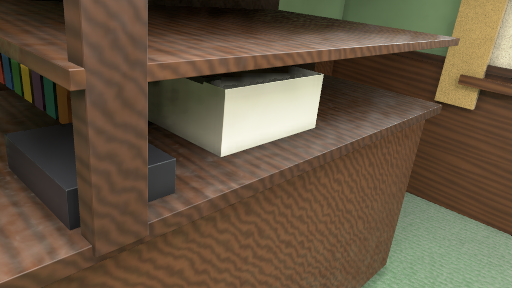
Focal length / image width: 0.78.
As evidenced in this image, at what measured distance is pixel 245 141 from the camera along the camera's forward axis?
1.081 m

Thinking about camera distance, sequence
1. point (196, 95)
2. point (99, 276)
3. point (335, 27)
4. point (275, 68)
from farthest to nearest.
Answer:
point (335, 27) → point (275, 68) → point (196, 95) → point (99, 276)

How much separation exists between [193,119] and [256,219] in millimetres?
315

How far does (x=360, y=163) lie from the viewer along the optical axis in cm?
144.0

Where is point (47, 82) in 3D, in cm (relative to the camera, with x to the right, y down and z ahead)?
(-53.9, -15.9, 103.5)

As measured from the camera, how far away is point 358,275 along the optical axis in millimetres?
1834

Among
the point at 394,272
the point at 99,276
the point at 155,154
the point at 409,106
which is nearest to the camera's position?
the point at 99,276

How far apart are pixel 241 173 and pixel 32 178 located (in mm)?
437

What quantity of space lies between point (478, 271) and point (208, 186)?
6.319ft

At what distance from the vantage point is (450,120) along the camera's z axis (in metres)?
2.645

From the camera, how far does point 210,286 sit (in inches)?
39.70

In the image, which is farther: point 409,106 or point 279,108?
point 409,106

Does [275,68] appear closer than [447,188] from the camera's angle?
Yes

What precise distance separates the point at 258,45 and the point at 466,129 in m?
2.174

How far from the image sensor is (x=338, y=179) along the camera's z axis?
1349mm

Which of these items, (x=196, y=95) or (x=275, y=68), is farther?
(x=275, y=68)

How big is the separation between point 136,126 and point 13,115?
29.04 inches

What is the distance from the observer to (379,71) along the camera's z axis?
2910 mm

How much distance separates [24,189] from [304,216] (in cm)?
77.8

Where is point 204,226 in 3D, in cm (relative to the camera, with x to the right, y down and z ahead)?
(-11.8, 18.8, 91.4)

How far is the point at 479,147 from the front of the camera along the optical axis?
2559 millimetres

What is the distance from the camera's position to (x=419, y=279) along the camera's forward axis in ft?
6.740

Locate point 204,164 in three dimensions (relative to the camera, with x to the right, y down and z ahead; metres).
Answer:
(-0.126, 0.050, 0.982)
